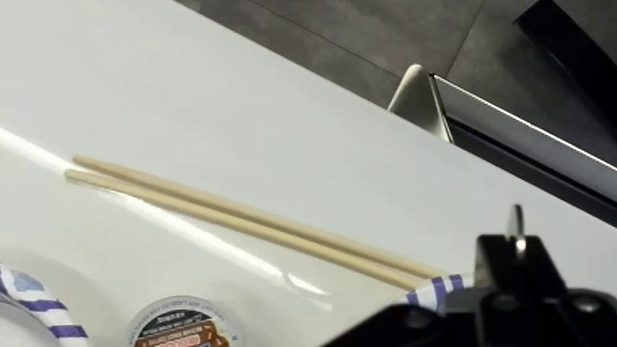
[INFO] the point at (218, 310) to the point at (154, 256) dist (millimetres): 65
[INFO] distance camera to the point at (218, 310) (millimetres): 270
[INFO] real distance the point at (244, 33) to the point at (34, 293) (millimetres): 1029
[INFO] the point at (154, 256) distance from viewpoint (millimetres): 320
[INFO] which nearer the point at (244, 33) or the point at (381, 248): point at (381, 248)
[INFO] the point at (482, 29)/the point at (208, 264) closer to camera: point at (208, 264)
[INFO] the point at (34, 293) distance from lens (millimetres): 284
